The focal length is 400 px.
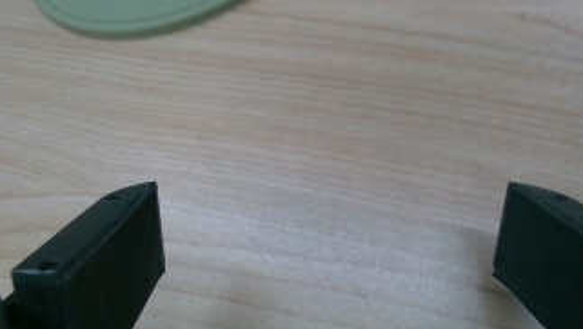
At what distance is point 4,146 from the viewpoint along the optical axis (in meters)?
0.16

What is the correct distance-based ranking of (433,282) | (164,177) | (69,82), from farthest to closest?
1. (69,82)
2. (164,177)
3. (433,282)

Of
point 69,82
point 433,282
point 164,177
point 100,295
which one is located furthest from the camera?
point 69,82

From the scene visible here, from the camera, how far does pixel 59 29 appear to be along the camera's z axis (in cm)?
18.5

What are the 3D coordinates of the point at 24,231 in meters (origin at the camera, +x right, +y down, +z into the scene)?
(-0.095, 0.024, 0.140)

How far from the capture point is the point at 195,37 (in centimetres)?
16.6

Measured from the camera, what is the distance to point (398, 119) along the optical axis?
0.13m

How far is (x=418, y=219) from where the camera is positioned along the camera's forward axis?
0.12 m

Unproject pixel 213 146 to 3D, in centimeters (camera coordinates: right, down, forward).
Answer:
(-2.8, -0.6, 14.1)

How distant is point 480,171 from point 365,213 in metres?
0.04

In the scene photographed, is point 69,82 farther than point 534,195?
Yes

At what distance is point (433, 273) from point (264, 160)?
63mm

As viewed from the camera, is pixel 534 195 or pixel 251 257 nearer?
pixel 534 195

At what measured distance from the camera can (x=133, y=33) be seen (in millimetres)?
175

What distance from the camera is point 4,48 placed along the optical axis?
187mm

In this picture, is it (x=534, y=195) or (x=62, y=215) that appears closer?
(x=534, y=195)

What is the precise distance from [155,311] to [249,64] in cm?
9.4

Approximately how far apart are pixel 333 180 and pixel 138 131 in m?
0.08

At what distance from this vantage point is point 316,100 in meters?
0.14

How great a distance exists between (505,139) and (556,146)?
1.4 cm

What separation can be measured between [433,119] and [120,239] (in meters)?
0.10

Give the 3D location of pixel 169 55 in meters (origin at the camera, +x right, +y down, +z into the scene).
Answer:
(-0.050, -0.045, 0.164)

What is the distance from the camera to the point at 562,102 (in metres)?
0.12
